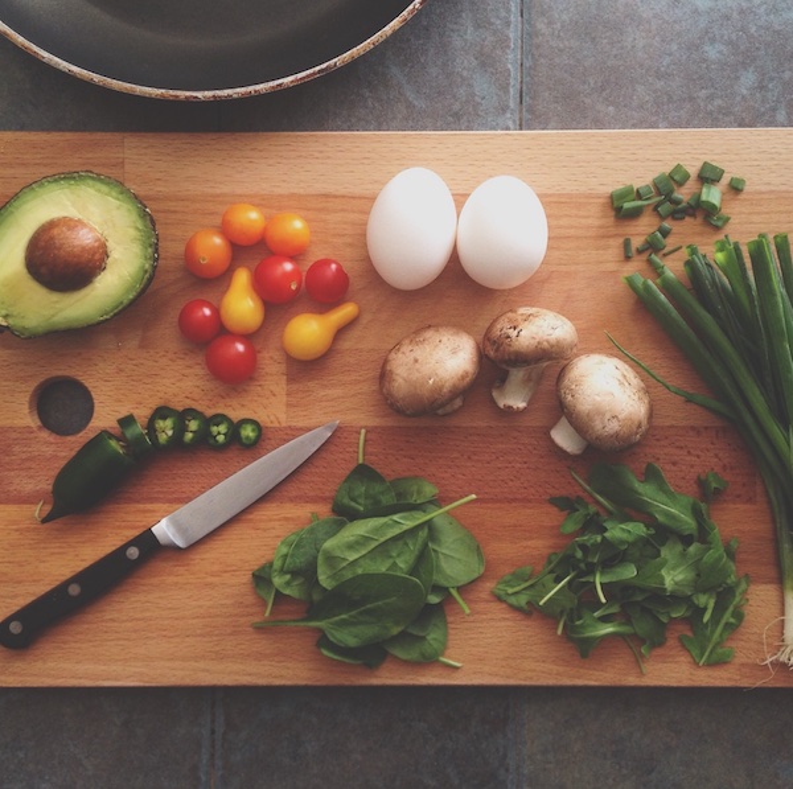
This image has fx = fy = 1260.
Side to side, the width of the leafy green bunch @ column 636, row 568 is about 11.5 centimeters.
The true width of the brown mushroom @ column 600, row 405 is 4.2 centimeters.
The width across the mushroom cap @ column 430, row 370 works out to 5.0 centimeters.
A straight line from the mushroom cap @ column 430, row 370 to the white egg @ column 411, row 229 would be 6.5 centimeters long.
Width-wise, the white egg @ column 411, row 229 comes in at 4.0 centimeters.
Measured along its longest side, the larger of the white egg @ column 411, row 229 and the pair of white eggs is the pair of white eggs.
